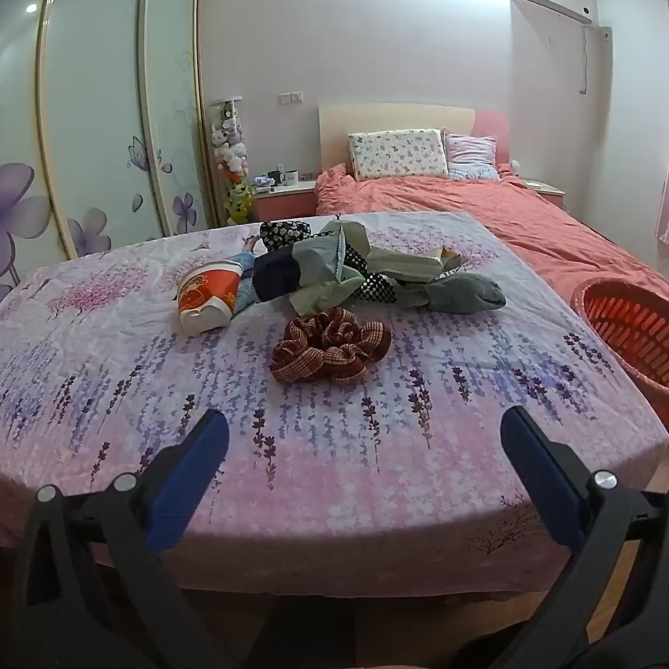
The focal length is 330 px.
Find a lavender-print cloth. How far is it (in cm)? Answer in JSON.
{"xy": [315, 445], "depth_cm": 20.9}
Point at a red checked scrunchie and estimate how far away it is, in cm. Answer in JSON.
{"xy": [329, 346], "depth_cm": 27.6}
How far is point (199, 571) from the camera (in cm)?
15.5
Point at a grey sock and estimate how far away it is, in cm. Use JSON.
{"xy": [468, 293], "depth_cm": 31.5}
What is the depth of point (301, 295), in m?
0.318
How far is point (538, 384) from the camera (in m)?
0.246
